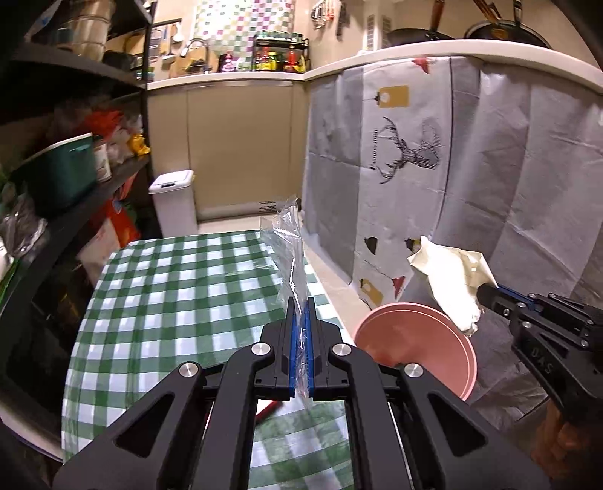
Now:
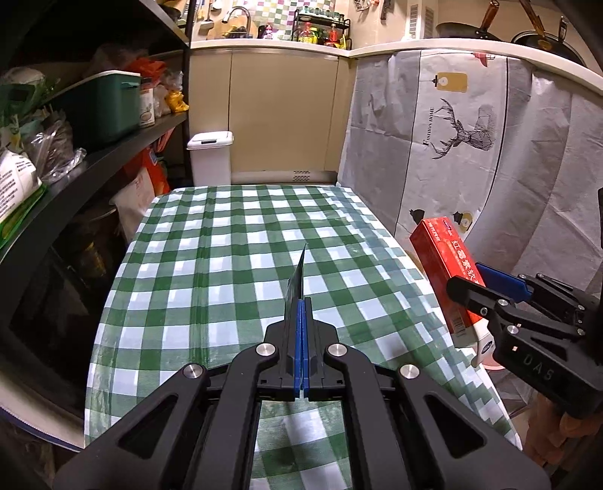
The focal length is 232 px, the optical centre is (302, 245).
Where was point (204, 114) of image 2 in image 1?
[166, 153]
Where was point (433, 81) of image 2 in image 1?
[376, 99]
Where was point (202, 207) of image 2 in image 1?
[148, 263]
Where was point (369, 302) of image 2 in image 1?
hidden
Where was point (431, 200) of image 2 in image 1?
[382, 227]
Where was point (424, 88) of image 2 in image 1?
[368, 108]
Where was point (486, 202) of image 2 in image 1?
[437, 226]
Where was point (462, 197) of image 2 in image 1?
[412, 222]
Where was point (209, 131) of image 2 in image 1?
[171, 171]
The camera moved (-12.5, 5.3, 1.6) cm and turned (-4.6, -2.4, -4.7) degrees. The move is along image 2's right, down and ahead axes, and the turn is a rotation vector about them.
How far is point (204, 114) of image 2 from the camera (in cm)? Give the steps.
Same point in image 1: (166, 153)
Lens distortion: too large to triangulate
Depth ≈ 92.4 cm
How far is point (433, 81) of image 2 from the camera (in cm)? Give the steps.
Same point in image 1: (376, 99)
Lens distortion: too large to triangulate
Depth ≈ 47.1 cm
